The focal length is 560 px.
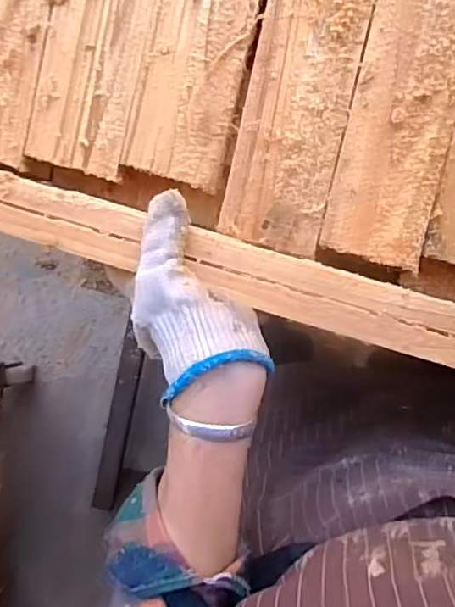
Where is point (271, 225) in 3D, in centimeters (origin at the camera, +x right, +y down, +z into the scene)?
(3.2, -5.7, 39.4)

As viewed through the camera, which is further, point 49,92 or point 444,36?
point 49,92

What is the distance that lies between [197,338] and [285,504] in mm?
176

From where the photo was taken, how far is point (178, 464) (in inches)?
13.78

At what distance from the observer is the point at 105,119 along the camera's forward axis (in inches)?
15.96

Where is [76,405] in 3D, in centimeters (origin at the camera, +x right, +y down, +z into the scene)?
(-47.2, 31.2, 189.1)

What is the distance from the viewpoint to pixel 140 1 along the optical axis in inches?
15.14

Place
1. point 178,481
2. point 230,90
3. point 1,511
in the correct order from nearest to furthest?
point 178,481, point 230,90, point 1,511

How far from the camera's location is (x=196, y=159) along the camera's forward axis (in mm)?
399

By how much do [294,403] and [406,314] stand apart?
0.273 meters

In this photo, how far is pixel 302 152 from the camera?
0.385 m

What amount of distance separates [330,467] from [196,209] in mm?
231

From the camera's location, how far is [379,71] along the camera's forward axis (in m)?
0.367

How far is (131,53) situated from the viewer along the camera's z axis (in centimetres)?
39.2

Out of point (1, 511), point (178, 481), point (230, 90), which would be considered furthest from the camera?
point (1, 511)

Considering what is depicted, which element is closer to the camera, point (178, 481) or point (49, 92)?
point (178, 481)

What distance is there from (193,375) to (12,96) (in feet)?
0.813

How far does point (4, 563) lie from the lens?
70.22 inches

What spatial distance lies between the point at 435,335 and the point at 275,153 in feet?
0.543

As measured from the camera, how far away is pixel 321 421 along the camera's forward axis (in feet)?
1.874

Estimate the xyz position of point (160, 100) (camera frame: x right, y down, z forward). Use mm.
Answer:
(-46, -146, 394)

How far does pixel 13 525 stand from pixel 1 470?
0.198 metres
